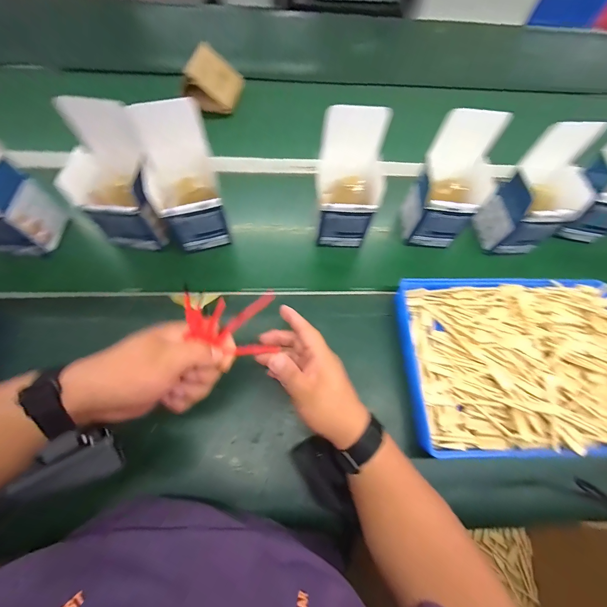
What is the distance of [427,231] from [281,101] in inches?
19.45

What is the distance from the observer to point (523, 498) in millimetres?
329

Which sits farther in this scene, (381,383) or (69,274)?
(69,274)

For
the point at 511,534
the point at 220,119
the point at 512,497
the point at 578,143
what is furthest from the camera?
the point at 511,534

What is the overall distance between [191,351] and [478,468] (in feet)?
1.25

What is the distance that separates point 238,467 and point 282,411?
0.08m

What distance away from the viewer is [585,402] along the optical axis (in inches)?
13.71

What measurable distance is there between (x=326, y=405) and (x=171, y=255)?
1.608ft

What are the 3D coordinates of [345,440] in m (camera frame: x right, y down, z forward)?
(0.043, 0.136, 0.280)

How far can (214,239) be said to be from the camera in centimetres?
45.2

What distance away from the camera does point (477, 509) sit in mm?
343

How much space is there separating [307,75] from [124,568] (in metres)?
0.89

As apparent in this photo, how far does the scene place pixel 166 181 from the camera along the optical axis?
391mm

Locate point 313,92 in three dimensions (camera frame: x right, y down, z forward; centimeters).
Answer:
(2.6, -51.9, 68.9)

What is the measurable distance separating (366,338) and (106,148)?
42.0 centimetres

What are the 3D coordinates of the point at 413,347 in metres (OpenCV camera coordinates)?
(0.149, 0.059, 0.376)

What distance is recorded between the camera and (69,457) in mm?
215

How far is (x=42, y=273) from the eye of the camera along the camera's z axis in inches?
18.32

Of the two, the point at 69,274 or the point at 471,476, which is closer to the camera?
the point at 471,476

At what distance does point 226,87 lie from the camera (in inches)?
23.10

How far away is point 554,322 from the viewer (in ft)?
1.26

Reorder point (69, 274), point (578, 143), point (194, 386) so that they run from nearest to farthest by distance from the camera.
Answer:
1. point (194, 386)
2. point (578, 143)
3. point (69, 274)

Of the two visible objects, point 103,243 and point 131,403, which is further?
point 103,243
